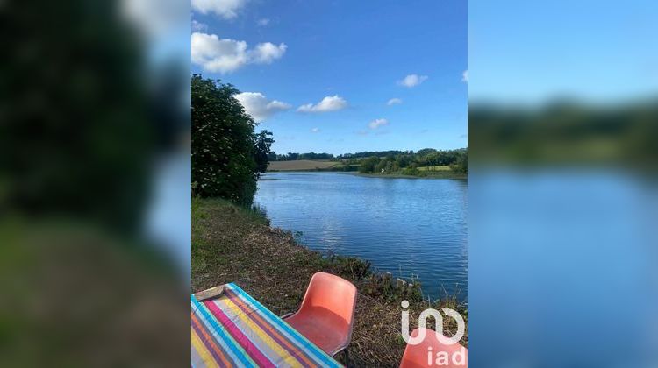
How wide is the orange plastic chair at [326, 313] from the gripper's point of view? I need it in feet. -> 1.6
